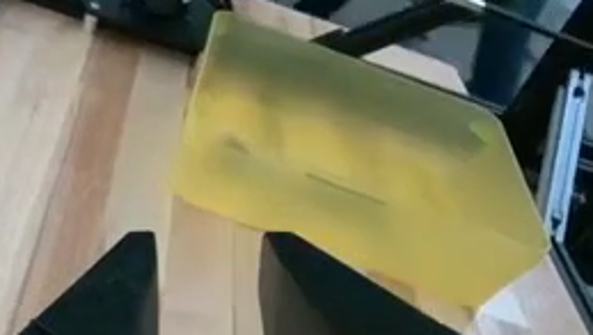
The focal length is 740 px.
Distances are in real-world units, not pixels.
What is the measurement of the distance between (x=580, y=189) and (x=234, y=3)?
0.384 metres

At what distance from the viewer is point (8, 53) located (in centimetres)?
55.1

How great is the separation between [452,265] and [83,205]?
24.8 cm

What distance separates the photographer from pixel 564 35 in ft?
2.249

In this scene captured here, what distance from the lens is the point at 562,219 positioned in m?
0.689

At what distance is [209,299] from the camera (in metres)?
0.445

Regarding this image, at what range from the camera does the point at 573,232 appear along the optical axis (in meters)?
0.804

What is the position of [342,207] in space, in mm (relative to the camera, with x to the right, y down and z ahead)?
(27, 26, 498)

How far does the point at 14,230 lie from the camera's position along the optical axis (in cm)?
41.6

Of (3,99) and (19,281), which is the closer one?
(19,281)

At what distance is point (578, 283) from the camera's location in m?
0.631

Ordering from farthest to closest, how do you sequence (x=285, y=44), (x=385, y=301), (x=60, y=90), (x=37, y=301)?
(x=285, y=44) > (x=60, y=90) > (x=37, y=301) > (x=385, y=301)

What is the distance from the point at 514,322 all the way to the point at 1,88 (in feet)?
1.315

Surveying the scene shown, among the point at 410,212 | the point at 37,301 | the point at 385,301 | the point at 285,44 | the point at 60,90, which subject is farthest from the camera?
the point at 285,44

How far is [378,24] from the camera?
2.258ft

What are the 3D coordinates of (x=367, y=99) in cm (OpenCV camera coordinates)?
(5.6, -5.7, 64.1)

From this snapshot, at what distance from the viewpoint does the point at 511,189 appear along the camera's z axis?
579 mm

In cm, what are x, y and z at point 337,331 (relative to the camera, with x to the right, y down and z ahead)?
(0.4, 1.6, 7.7)

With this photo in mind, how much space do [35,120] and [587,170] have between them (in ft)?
1.740

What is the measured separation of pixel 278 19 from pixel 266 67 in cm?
17.7

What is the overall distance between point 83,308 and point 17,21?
22.62 inches

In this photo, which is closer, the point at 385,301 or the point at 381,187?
the point at 385,301
